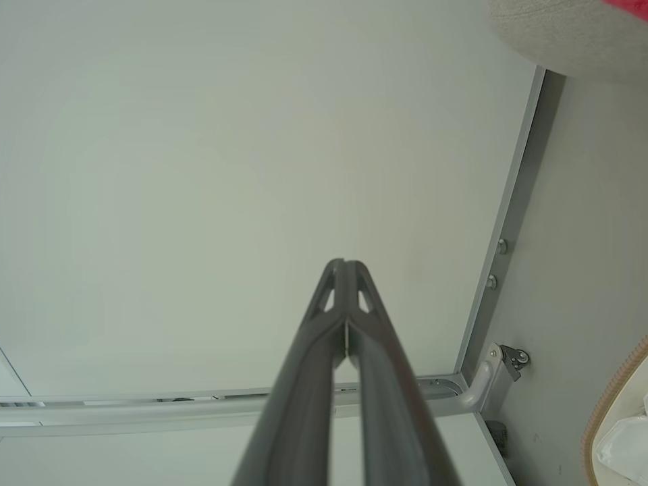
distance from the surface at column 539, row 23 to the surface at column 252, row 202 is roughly 517mm
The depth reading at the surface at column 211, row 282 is 720mm.
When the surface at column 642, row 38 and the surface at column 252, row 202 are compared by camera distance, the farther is the surface at column 252, row 202.
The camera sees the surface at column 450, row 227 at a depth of 702mm.
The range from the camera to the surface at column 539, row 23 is 231mm.
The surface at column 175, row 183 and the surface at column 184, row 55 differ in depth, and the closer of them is the surface at column 184, row 55.
